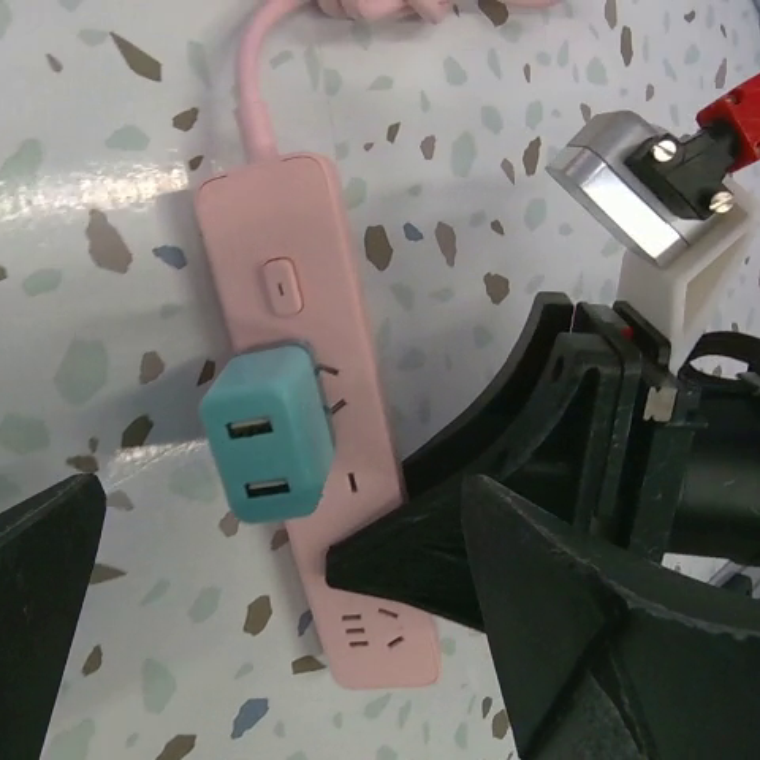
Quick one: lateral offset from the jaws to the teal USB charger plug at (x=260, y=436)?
0.2 inches left.
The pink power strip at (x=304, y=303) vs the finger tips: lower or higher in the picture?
Higher.
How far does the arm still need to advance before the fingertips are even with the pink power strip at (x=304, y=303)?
2.6 inches.
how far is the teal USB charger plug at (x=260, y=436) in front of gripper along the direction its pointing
0.7 inches.
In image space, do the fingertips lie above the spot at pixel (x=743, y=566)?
Yes.
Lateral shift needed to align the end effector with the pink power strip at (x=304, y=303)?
0.2 inches right.
